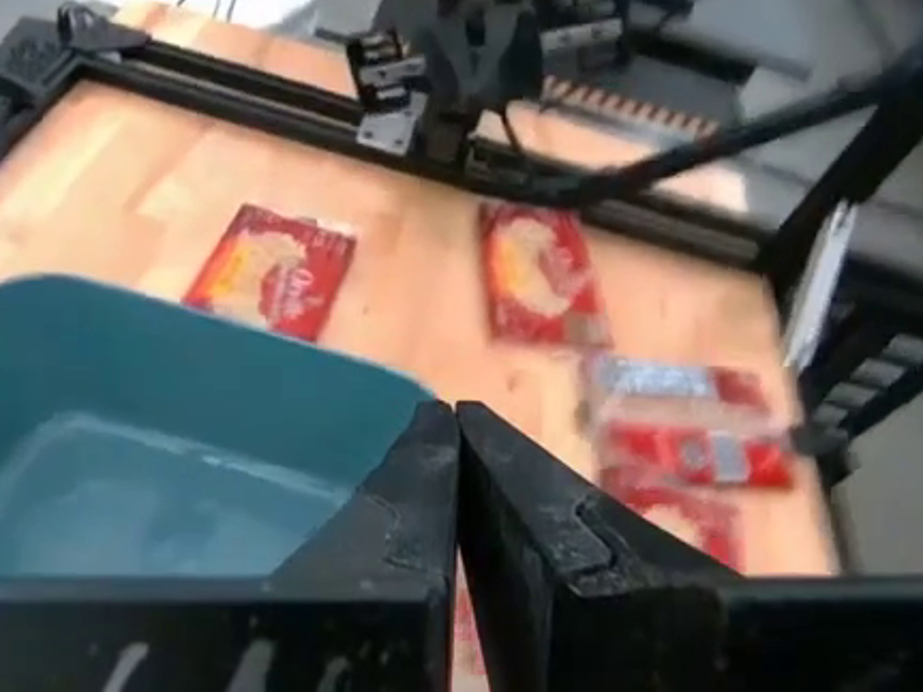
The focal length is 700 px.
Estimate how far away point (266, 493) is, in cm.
44.9
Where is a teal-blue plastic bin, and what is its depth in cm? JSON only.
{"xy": [150, 446], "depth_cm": 45.3}
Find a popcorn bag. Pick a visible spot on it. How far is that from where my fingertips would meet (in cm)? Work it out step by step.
Where the fingertips would meet: at (455, 434), depth ≈ 11.0 cm
Popcorn bag: at (268, 281), depth ≈ 56.0 cm
Ahead = object depth − fingertip depth = 56.0 − 11.0 = 45.0 cm
Right of the fingertips ≈ -10.8 cm
Down from the fingertips ≈ -4.4 cm
Distance = √(ahead² + right² + down²) = √(45.0² + (-10.8)² + (-4.4)²) = 46.5 cm
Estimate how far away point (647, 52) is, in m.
0.93
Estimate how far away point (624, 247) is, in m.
0.69
